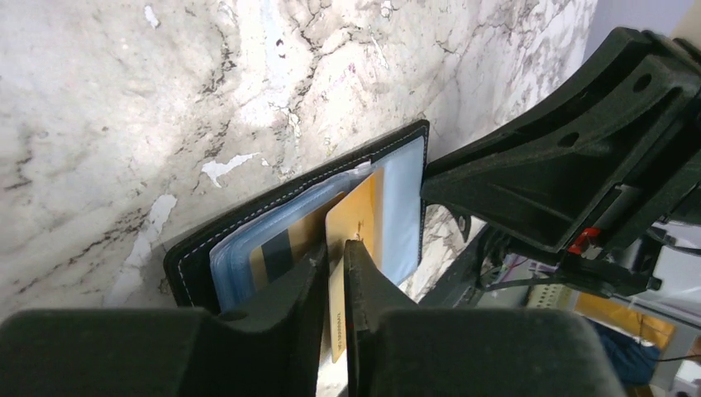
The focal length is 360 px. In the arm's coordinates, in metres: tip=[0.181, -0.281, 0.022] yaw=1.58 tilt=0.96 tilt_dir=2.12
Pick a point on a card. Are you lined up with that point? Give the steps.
Card: at (354, 218)
Spot straight below the gripper: (334, 246)
Gap right in the picture ≈ 0.016 m
Gap up in the picture ≈ 0.006 m
Picture right, in the arm's axes = (cos(yaw), sin(yaw)) = (cos(1.58), sin(1.58)) = (-0.009, 1.000)
Picture up, in the arm's axes = (-sin(yaw), cos(yaw)) = (-1.000, -0.009)
Move = gap right × picture right + gap up × picture up = 0.016 × (-0.009, 1.000) + 0.006 × (-1.000, -0.009) = (-0.006, 0.016) m
New position = tip + move = (0.181, -0.281) + (-0.006, 0.016) = (0.175, -0.265) m
Length of the move = √((-0.006)² + 0.016²) = 0.017 m
Lined up (within 0.02 m)? 0.017 < 0.02, so yes
